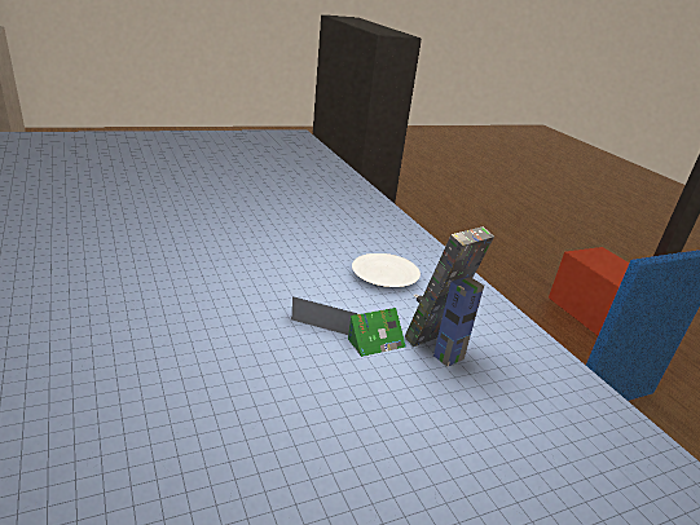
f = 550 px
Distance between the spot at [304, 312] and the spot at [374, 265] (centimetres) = 29
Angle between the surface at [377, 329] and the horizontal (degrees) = 44
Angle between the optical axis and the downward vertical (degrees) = 62
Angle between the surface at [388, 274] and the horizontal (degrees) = 0
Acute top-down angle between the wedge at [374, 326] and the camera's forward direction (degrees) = 61
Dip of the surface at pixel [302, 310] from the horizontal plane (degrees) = 90
